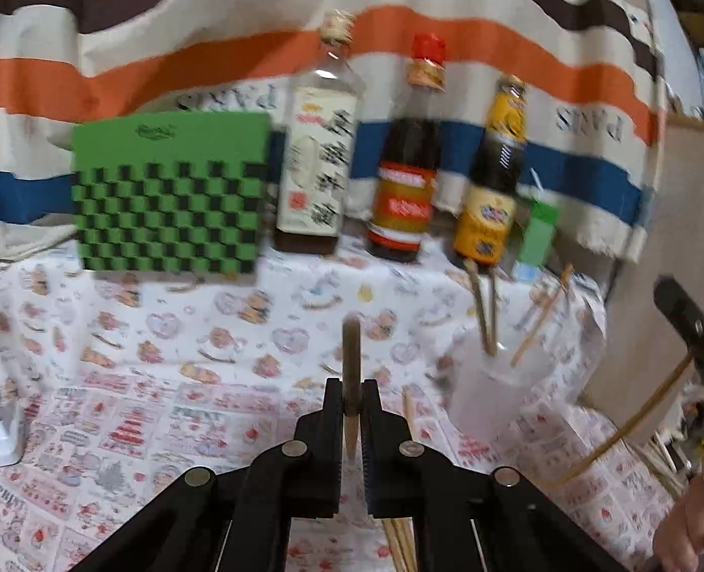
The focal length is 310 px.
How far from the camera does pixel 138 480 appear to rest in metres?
0.177

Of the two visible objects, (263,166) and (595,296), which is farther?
(595,296)

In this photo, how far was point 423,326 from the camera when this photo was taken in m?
0.341

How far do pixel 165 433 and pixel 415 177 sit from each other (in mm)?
350

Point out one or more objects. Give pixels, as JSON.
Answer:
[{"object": "clear cup", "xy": [488, 390]}, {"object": "striped curtain", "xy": [146, 60]}, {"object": "single wooden chopstick", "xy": [351, 359]}]

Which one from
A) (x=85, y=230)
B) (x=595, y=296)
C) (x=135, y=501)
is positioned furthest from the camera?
(x=595, y=296)

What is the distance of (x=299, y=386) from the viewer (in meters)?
0.337

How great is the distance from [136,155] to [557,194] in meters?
0.498

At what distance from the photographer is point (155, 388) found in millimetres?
280

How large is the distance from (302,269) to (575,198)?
0.366 m

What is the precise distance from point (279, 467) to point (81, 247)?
272mm

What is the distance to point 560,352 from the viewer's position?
423 mm

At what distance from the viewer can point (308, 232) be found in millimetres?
300

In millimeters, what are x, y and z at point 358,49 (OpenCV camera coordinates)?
(8, -248, 257)

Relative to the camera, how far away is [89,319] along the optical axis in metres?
0.243

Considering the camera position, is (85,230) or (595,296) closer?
(85,230)

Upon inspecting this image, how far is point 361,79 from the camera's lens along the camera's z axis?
0.837 ft

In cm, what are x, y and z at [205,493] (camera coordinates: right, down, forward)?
(-3.3, 4.6, 5.3)
